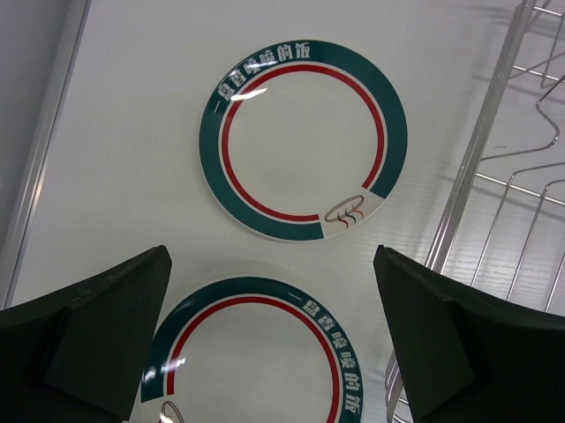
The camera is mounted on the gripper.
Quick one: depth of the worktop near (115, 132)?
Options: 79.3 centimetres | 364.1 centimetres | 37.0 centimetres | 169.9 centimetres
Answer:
37.0 centimetres
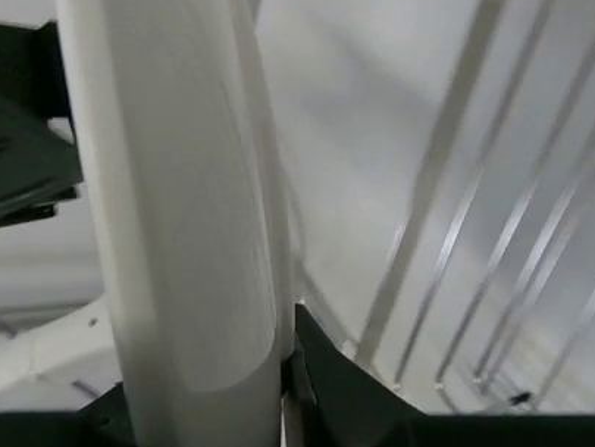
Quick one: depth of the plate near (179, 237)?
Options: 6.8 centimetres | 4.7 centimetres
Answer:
6.8 centimetres
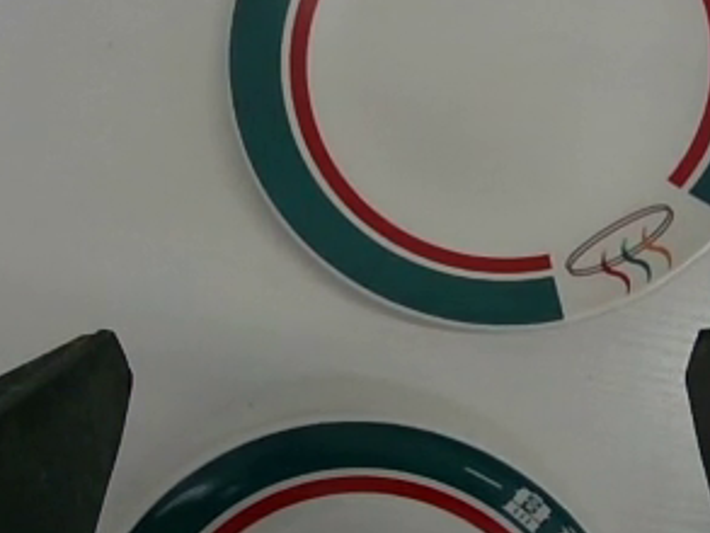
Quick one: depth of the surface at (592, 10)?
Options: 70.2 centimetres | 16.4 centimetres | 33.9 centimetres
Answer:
33.9 centimetres
